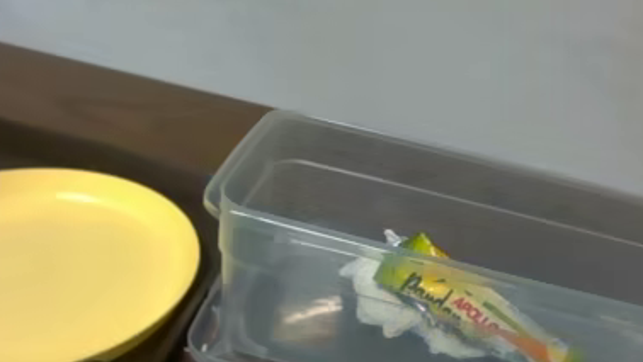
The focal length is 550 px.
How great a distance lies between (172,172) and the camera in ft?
1.56

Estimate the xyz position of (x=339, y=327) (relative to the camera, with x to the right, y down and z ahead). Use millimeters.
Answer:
(11, 86, 323)

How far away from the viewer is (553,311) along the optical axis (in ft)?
1.06

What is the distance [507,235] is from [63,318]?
0.909 feet

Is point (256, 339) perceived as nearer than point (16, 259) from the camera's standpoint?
Yes

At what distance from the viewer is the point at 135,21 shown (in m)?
0.63

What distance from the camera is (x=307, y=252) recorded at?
28.9cm

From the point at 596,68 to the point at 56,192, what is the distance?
49.5cm

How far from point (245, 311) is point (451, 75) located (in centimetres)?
35.8

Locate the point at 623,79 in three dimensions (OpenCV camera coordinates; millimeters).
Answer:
(307, -104, 535)

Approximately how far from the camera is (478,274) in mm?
313

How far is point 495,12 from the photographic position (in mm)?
537

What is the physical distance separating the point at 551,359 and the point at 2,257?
0.34m

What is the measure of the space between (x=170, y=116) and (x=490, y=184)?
34.4 centimetres

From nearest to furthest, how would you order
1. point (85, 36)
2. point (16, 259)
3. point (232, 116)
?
point (16, 259) < point (232, 116) < point (85, 36)

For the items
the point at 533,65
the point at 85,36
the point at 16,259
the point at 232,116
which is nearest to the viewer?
the point at 16,259

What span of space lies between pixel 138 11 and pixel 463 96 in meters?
0.36

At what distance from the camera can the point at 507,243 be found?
0.37m

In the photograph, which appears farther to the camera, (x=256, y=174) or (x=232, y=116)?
(x=232, y=116)

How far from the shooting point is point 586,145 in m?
0.57

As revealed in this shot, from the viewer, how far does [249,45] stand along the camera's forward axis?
1.996 feet

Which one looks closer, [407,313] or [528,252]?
[407,313]

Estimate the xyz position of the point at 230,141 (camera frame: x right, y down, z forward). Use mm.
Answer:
(-85, -37, 543)
